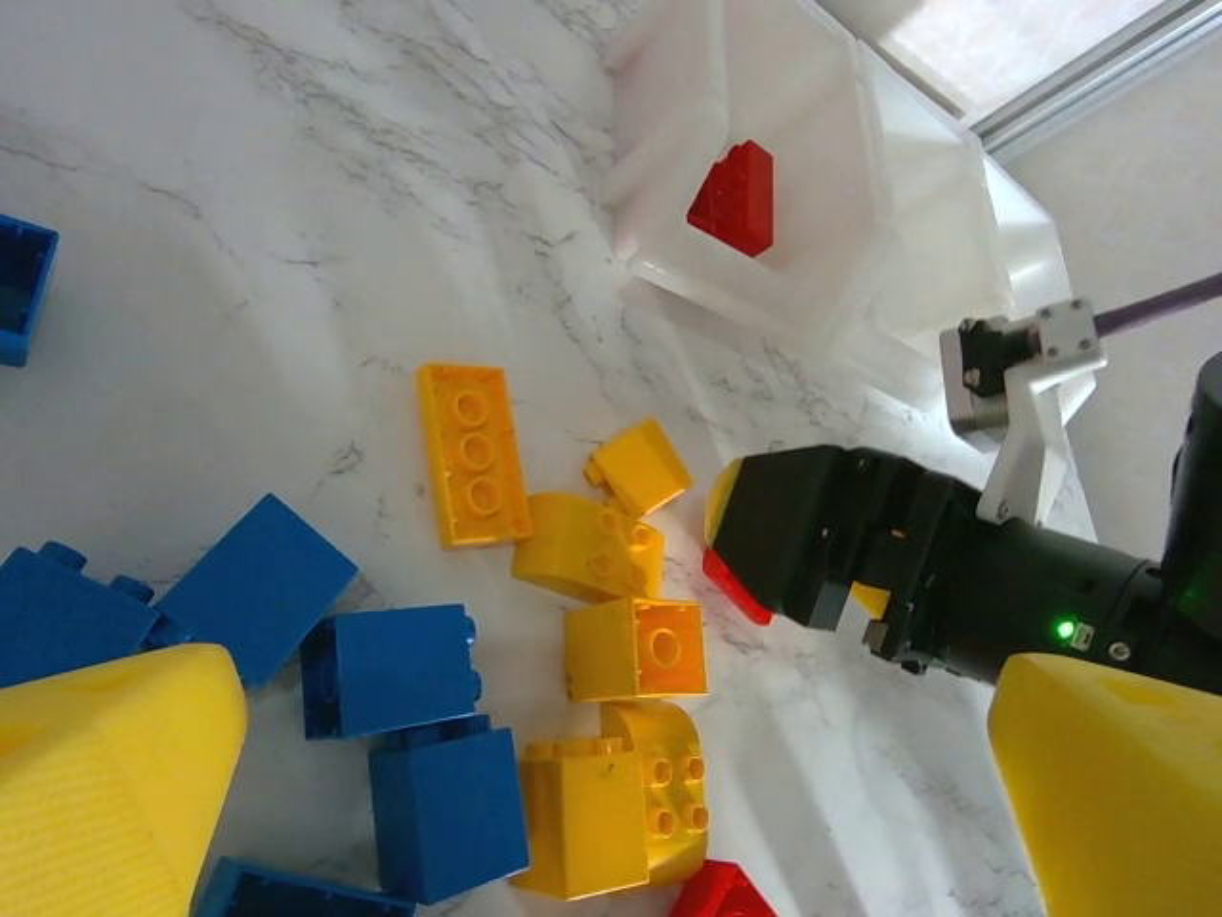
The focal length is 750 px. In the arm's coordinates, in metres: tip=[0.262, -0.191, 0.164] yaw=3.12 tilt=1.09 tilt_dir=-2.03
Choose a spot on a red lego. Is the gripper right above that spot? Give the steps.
Red lego: pixel (732, 209)
Where the gripper would land: (266, 732)
Offset right in the picture ≈ 0.166 m
Offset up in the picture ≈ 0.254 m
Picture right, in the arm's axes = (cos(yaw), sin(yaw)) = (cos(3.12), sin(3.12)) = (-1.000, 0.022)
Picture up, in the arm's axes = (-sin(yaw), cos(yaw)) = (-0.022, -1.000)
Move = offset right × picture right + offset up × picture up = 0.166 × (-1.000, 0.022) + 0.254 × (-0.022, -1.000) = (-0.172, -0.250) m
Goal = tip + move = (0.262, -0.191) + (-0.172, -0.250) = (0.090, -0.441) m
Distance to move = √((-0.172)² + (-0.250)²) = 0.303 m
Lined up (within 0.02 m)? 0.303 ≥ 0.02, so no
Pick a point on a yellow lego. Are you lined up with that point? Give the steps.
Yellow lego: pixel (464, 400)
Where the gripper would land: (266, 732)
Offset right in the picture ≈ 0.044 m
Offset up in the picture ≈ 0.114 m
Picture right, in the arm's axes = (cos(yaw), sin(yaw)) = (cos(3.12), sin(3.12)) = (-1.000, 0.022)
Picture up, in the arm's axes = (-sin(yaw), cos(yaw)) = (-0.022, -1.000)
Move = offset right × picture right + offset up × picture up = 0.044 × (-1.000, 0.022) + 0.114 × (-0.022, -1.000) = (-0.047, -0.113) m
Goal = tip + move = (0.262, -0.191) + (-0.047, -0.113) = (0.215, -0.304) m
Distance to move = √((-0.047)² + (-0.113)²) = 0.122 m
Lined up (within 0.02 m)? 0.122 ≥ 0.02, so no
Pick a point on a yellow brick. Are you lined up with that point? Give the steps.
Yellow brick: pixel (587, 553)
Where the gripper would land: (266, 732)
Offset right in the picture ≈ 0.093 m
Offset up in the picture ≈ 0.065 m
Picture right, in the arm's axes = (cos(yaw), sin(yaw)) = (cos(3.12), sin(3.12)) = (-1.000, 0.022)
Picture up, in the arm's axes = (-sin(yaw), cos(yaw)) = (-0.022, -1.000)
Move = offset right × picture right + offset up × picture up = 0.093 × (-1.000, 0.022) + 0.065 × (-0.022, -1.000) = (-0.094, -0.063) m
Goal = tip + move = (0.262, -0.191) + (-0.094, -0.063) = (0.168, -0.254) m
Distance to move = √((-0.094)² + (-0.063)²) = 0.113 m
Lined up (within 0.02 m)? 0.113 ≥ 0.02, so no
